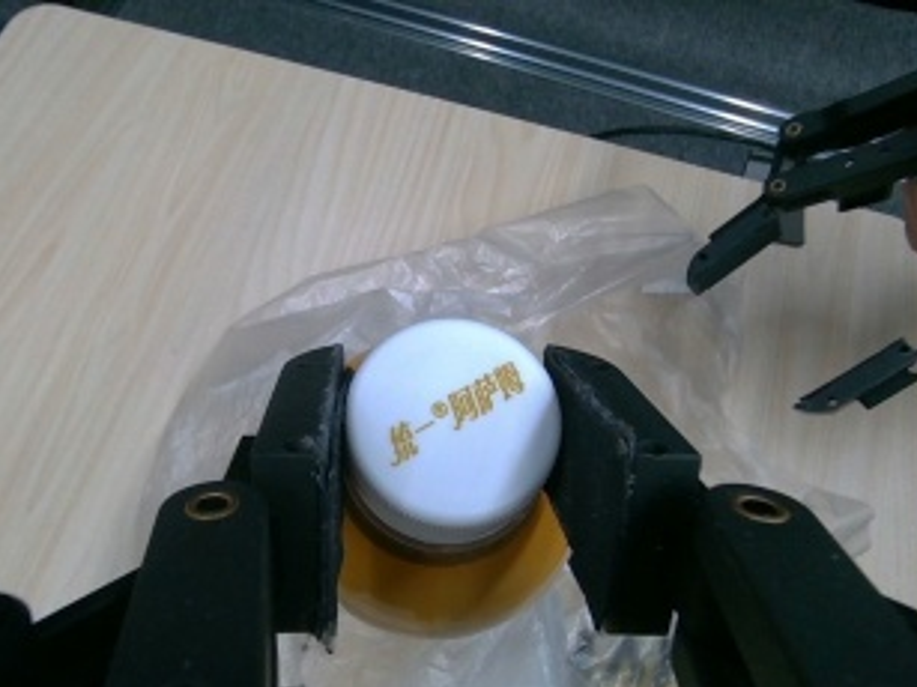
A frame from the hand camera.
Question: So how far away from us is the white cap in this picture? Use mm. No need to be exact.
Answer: The camera sees the white cap at a depth of 92 mm.

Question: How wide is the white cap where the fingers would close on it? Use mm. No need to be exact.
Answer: The white cap is approximately 30 mm in width.

